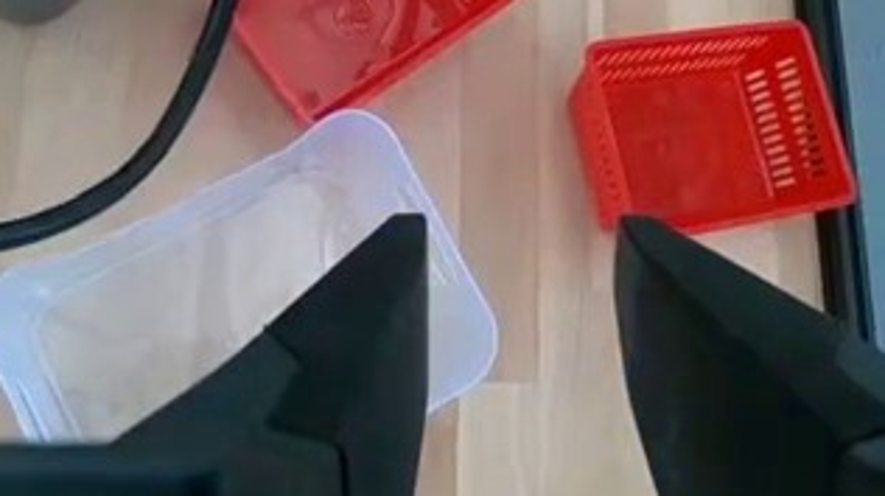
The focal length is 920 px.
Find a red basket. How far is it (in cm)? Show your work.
Pixel: (709, 141)
Opposite edges: (579, 148), (831, 106)
Size in the image = sqrt((831 - 579)^2 + (148 - 106)^2) = 255 px
Real size: about 16.0 cm
Distance from the camera = focal length * real size / size in the image = 920 * 16.0 / 255 = 57.7 cm
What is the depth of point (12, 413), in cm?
44.3
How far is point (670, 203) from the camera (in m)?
0.565
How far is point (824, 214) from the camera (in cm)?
58.4
